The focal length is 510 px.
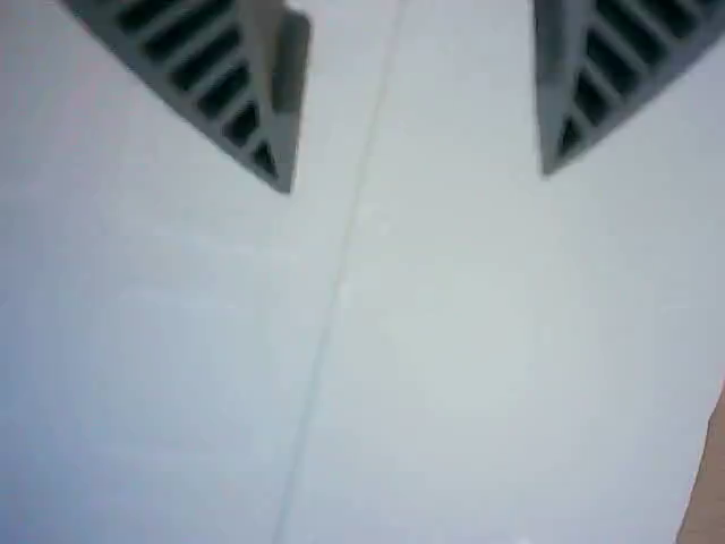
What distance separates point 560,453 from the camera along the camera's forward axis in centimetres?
26.4

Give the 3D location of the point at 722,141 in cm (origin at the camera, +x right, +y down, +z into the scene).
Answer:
(20.2, -6.7, 27.9)

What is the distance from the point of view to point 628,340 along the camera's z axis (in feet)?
0.89

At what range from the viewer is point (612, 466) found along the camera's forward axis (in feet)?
0.86

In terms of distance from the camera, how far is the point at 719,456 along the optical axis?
0.26m

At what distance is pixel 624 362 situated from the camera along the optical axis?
0.891 feet

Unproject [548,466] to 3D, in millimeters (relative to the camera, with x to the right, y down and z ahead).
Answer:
(101, 102, 262)

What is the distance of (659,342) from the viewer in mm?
272

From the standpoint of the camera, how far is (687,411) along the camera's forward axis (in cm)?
26.8

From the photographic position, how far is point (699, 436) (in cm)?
26.5

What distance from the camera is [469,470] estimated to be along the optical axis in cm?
26.2
